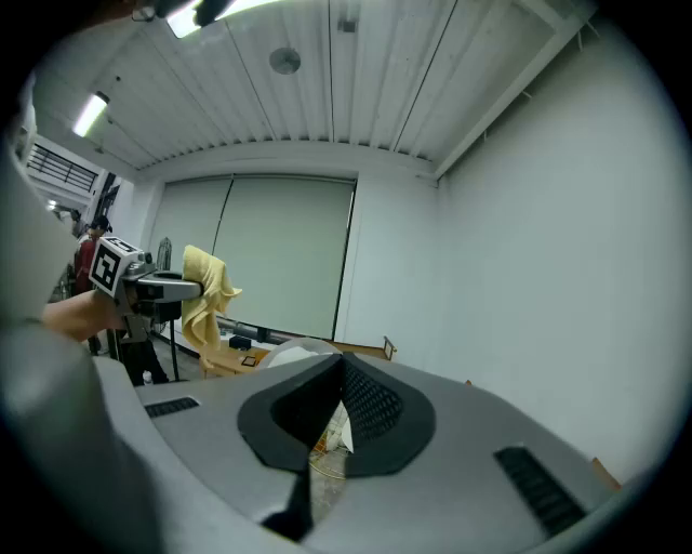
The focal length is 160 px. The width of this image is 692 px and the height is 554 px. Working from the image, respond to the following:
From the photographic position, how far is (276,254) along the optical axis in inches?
73.49

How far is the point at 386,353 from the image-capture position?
1.553 metres

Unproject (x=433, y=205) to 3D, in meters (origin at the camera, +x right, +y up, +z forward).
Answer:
(1.055, 0.863, 1.819)

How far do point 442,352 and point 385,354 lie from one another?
58.6 centimetres

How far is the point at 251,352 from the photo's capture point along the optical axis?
57.23 inches

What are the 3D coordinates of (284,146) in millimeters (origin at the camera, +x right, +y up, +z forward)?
(-825, 1662, 1734)

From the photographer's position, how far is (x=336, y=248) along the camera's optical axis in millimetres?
1877

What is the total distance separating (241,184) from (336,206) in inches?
58.06

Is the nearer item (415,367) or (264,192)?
(415,367)

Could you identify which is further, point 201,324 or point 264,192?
point 264,192

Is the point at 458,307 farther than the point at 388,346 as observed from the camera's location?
No

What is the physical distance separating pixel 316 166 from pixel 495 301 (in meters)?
2.281

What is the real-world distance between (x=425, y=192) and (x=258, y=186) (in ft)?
7.287

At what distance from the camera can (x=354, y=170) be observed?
179.0 centimetres

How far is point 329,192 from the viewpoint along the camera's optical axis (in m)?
1.948

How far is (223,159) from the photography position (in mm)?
1720

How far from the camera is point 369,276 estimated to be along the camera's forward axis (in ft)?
5.667
